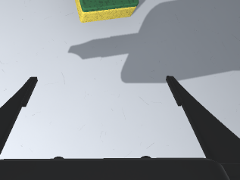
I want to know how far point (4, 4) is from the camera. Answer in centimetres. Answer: 17 cm
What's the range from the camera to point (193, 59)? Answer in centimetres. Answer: 22 cm
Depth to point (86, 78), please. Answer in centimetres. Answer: 18 cm
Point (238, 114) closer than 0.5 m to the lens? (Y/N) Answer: Y
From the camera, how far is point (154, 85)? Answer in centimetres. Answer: 20 cm
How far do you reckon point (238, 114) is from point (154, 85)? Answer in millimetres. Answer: 96 mm
